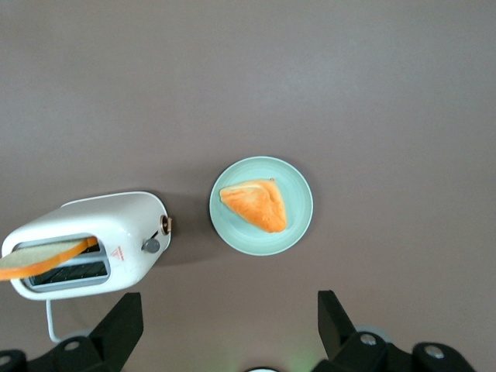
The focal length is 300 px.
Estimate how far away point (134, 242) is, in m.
0.458
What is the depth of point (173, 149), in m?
0.582
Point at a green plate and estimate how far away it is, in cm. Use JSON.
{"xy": [240, 234], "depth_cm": 60.5}
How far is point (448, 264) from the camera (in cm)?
61.9
